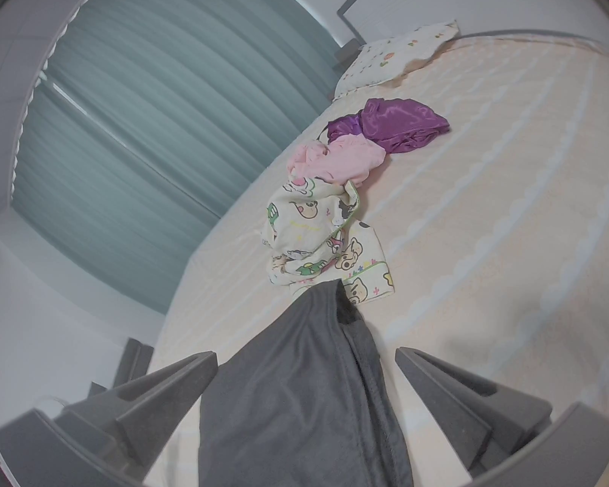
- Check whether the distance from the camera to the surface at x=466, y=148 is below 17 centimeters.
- Nope
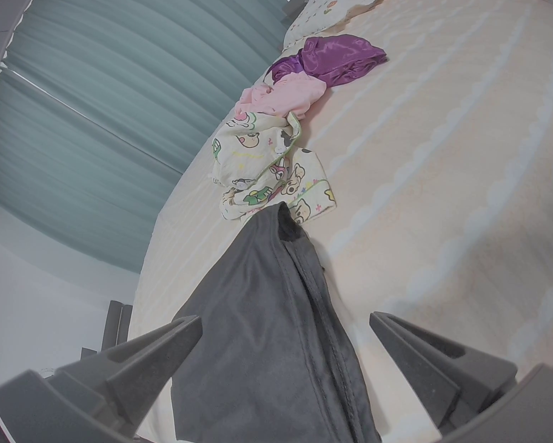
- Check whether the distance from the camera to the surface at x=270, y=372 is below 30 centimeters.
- Yep
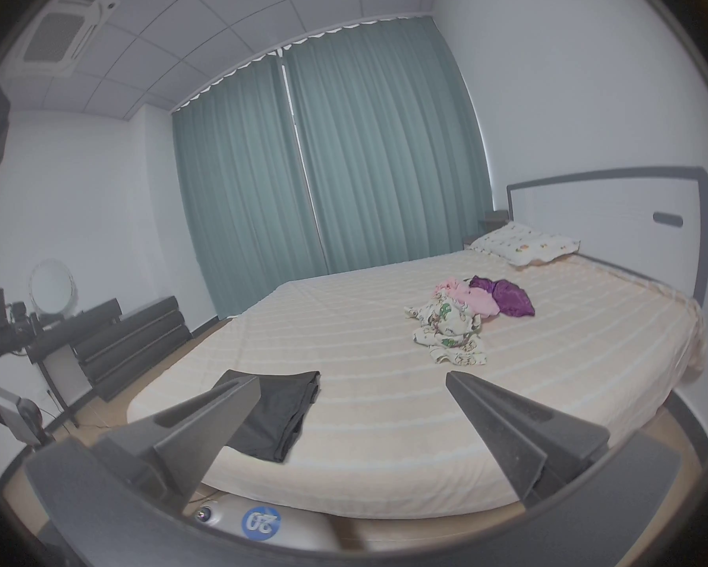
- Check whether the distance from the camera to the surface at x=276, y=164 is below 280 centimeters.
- Yep
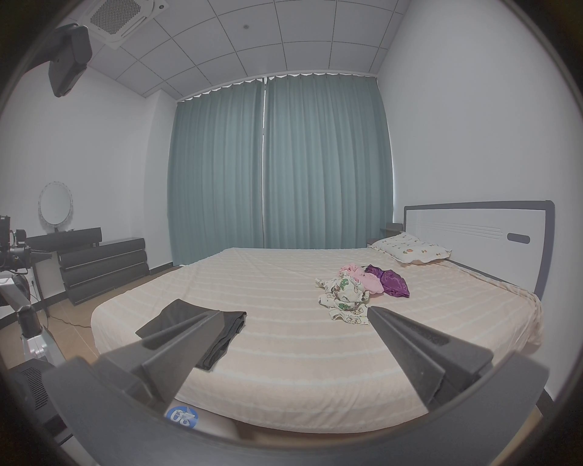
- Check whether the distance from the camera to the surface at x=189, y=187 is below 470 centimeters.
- Yep
